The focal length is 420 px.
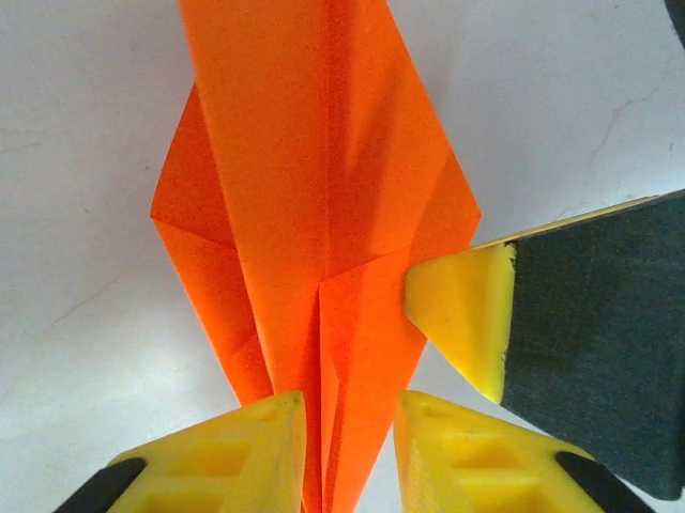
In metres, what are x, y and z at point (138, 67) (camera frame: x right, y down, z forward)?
(-0.059, -0.054, 0.120)

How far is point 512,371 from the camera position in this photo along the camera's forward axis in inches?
3.48

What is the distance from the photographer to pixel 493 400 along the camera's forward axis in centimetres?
9.1

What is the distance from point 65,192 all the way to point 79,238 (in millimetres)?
13

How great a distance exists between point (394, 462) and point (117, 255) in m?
0.131

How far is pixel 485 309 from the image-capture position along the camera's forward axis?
0.291 ft

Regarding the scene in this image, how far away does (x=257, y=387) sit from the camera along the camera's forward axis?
4.85 inches

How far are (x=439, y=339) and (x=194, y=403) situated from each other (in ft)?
0.285

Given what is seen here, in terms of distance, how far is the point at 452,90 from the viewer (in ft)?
0.516

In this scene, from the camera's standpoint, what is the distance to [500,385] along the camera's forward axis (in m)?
0.090

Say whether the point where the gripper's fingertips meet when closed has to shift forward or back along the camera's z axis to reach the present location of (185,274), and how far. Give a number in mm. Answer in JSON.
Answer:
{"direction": "forward", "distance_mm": 29}

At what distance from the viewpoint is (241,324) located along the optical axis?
11.7cm

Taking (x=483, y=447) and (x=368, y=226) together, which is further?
(x=368, y=226)

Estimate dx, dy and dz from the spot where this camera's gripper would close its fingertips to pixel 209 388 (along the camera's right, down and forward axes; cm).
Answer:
(-4.6, 0.9, 4.6)

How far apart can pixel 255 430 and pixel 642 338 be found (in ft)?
0.234

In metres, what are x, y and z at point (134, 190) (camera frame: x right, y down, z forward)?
(-0.062, -0.019, 0.124)

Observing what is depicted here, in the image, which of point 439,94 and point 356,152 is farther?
point 439,94

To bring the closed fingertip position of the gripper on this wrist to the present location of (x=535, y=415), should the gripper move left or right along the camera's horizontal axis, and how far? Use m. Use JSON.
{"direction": "right", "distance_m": 0.038}

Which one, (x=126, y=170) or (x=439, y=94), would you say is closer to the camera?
(x=126, y=170)

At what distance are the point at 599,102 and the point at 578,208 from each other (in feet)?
0.157

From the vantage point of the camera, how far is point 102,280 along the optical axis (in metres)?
0.124

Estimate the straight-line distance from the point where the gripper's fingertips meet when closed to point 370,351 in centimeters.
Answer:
3.5

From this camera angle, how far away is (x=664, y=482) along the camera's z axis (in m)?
0.076

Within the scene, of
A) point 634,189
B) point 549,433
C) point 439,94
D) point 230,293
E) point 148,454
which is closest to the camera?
point 148,454

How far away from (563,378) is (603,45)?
0.167m

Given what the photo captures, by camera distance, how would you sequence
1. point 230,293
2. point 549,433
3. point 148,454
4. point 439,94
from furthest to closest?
1. point 439,94
2. point 230,293
3. point 549,433
4. point 148,454

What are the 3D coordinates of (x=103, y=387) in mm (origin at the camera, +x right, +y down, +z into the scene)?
(-74, 40, 128)
